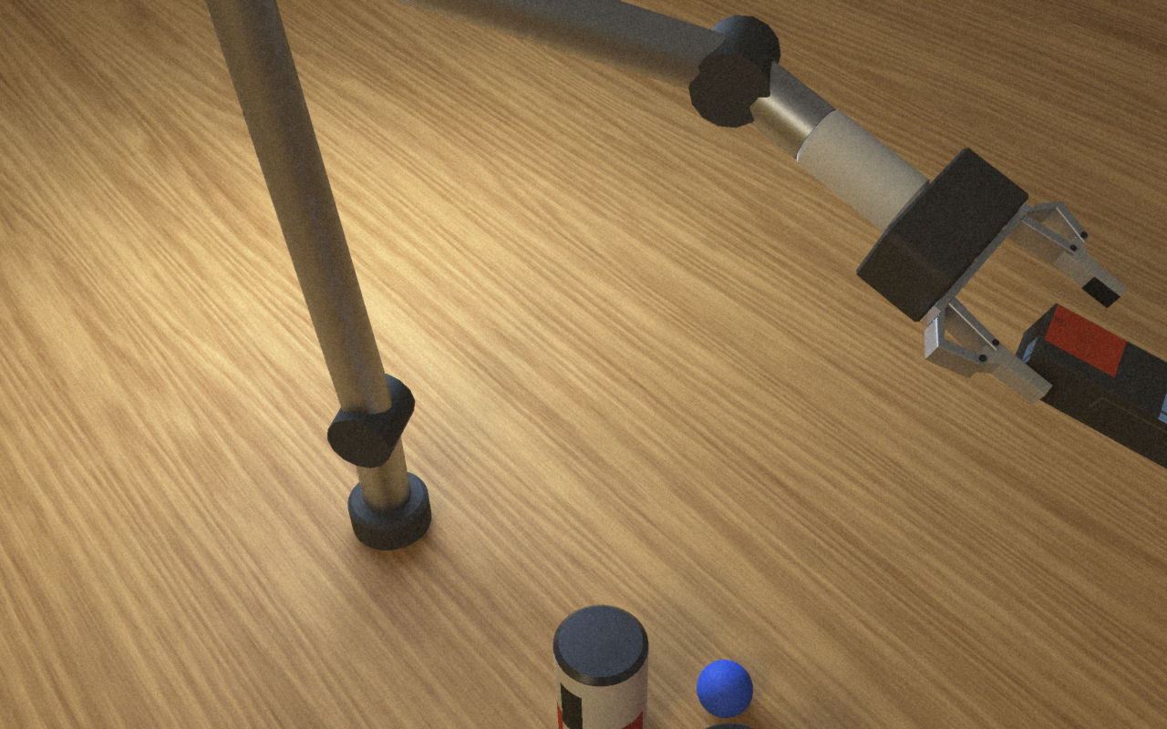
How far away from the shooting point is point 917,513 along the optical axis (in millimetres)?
1024

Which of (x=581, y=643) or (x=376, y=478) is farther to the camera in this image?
(x=376, y=478)

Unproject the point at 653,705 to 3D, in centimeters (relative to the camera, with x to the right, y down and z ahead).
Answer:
(5.4, 26.4, 88.6)

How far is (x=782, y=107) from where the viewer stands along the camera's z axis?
750mm

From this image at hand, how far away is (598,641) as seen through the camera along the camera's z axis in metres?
0.786

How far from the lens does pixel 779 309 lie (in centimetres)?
124.3

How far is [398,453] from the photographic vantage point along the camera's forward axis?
960mm

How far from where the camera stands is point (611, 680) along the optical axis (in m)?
0.766

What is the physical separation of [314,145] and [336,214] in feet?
0.190

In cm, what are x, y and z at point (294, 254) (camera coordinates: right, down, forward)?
(-20.6, -7.8, 81.8)

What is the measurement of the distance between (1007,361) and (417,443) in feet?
1.925

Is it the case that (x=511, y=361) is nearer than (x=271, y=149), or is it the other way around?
(x=271, y=149)

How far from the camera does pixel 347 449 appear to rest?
36.64 inches

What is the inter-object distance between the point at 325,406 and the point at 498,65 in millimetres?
730

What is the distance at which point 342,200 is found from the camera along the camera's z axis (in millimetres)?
1421

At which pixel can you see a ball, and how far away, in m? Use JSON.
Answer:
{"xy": [725, 689], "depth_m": 0.851}

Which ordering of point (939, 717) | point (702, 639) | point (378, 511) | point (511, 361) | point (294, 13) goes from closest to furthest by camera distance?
point (939, 717), point (702, 639), point (378, 511), point (511, 361), point (294, 13)

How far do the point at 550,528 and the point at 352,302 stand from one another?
0.963 ft
